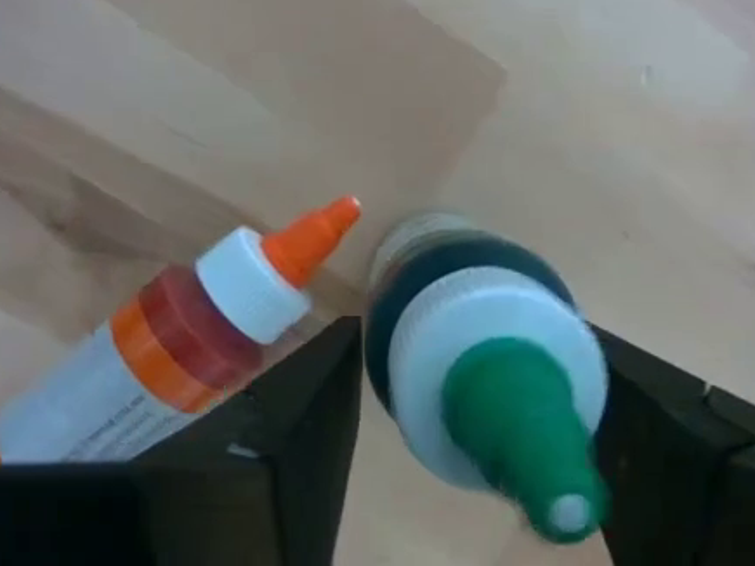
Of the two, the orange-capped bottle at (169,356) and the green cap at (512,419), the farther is the orange-capped bottle.
